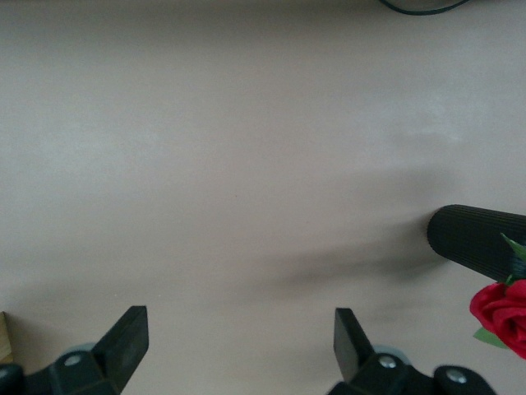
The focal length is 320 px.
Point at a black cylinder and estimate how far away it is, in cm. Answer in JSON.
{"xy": [476, 242], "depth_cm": 43.2}
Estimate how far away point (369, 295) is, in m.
0.572
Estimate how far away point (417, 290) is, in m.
0.575
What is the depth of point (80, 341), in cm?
55.9
